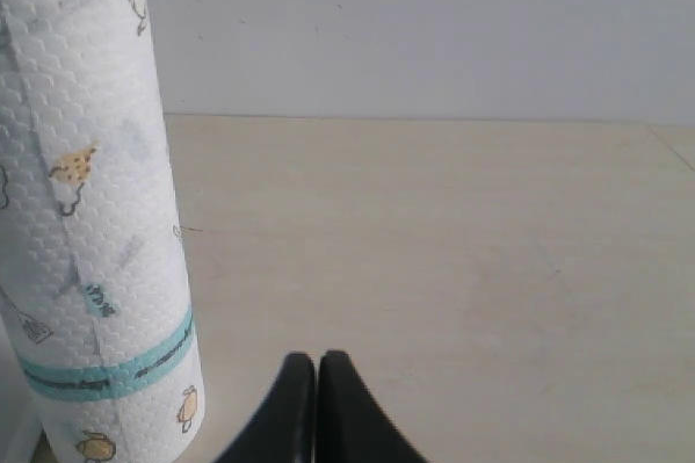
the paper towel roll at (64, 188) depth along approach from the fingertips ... 95 millimetres
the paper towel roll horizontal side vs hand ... left
